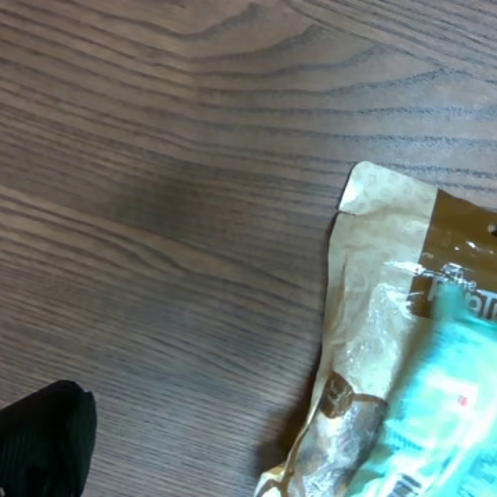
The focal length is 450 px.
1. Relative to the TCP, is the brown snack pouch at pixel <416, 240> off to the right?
yes
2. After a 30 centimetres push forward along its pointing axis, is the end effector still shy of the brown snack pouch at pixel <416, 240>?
no
